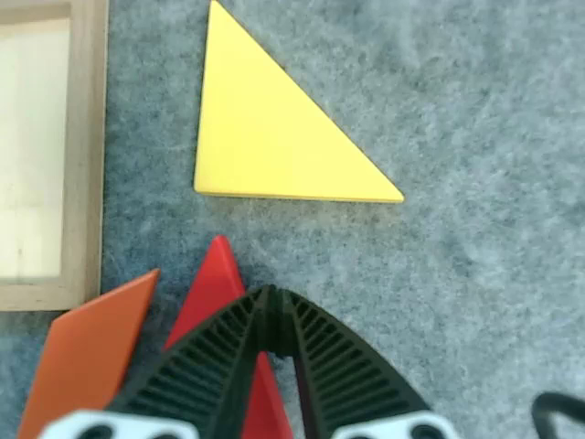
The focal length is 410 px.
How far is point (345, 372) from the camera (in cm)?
8.9
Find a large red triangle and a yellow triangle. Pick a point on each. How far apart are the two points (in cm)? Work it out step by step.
Large red triangle: pixel (218, 285), depth ≈ 12.9 cm
Yellow triangle: pixel (267, 144), depth ≈ 13.7 cm
Offset across the image ≈ 4.8 cm
Depth offset = 13.7 − 12.9 = 0.8 cm
Distance = √(offset across the image² + depth offset²) = √(4.8² + 0.8²) = 4.9 cm
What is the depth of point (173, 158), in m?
0.148
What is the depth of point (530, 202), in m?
0.132
